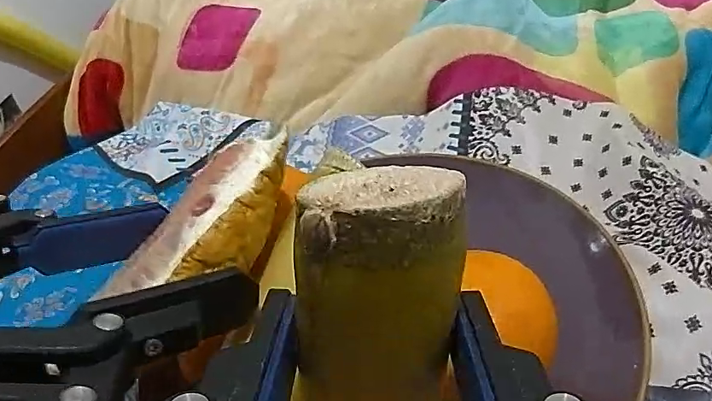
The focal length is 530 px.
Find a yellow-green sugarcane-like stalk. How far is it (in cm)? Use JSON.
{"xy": [376, 235], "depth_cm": 8.9}
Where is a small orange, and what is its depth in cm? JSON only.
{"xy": [519, 305], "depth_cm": 14.8}
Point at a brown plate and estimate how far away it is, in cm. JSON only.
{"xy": [519, 216], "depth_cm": 22.5}
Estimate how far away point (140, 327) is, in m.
0.117
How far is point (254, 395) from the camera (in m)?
0.081
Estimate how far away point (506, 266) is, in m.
0.161
